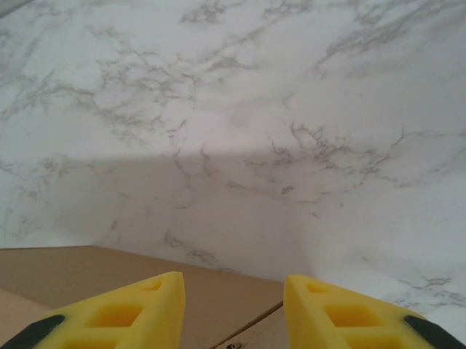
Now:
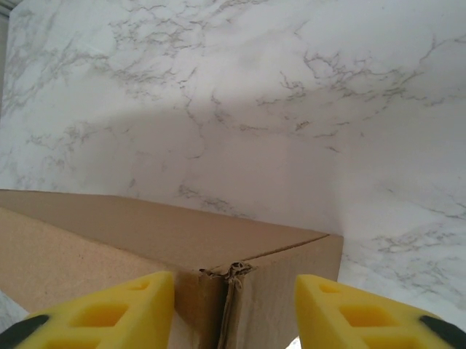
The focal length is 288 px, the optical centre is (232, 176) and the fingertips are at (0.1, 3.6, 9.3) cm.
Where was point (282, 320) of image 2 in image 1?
out of view
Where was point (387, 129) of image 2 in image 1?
[363, 203]
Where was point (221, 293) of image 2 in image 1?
out of view
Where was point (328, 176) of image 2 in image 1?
[309, 240]
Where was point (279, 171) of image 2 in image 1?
[264, 231]
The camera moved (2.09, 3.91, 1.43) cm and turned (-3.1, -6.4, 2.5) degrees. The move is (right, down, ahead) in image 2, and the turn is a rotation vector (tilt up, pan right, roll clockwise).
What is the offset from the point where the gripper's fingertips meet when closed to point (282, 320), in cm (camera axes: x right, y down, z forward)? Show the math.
Match in image 1: out of view, so can't triangulate
Depth ≈ 12.7 cm
Right of the camera = (x − centre x) × depth ÷ focal length = (282 − 232) × 12.7 ÷ 288 = 2.2 cm
Down from the camera = (y − centre y) × depth ÷ focal length = (320 − 176) × 12.7 ÷ 288 = 6.3 cm
From the fingertips = (right, down, depth) − fingertips = (2.2, 6.3, 12.7) − (0.1, 3.6, 9.3) = (2.1, 2.7, 3.4) cm
Would closing now pinch that exact spot? no
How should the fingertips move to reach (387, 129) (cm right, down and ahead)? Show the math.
Match in image 1: (363, 203)
Lens distortion: small
Corrected for the turn = (363, 203) rotated by (3.1, 6.4, -2.5) degrees = (404, 182)
Shift in y = 182 − 129 = 53 px
Pixels from centre = 182 − 176 = 6 px
Depth = (focal length × move down − pixels from centre × move ahead) ÷ shift = (288 × 3.91 − 6 × 1.43) ÷ 53 = (1126.08 − 8.58) ÷ 53 = 1117.5 ÷ 53 = 21.1 cm
Right of the camera ≈ 11.5 cm
Down from the camera ≈ -3.6 cm
From the fingertips = (right, down, depth) − fingertips = (11.5, -3.6, 21.1) − (0.1, 3.6, 9.3) = (11.4, -7.2, 11.8) cm
Would closing now pinch that exact spot? no
